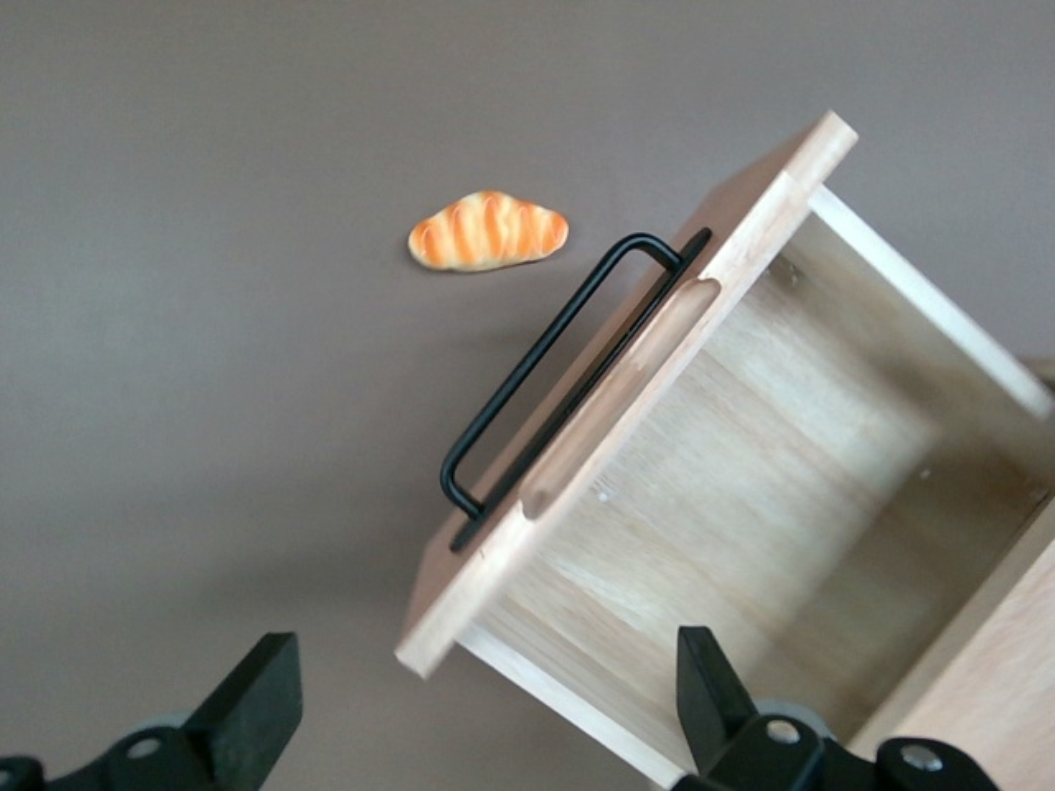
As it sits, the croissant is 1.4 inches tall.
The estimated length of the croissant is 5.1 inches.
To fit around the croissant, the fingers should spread 2.5 inches.
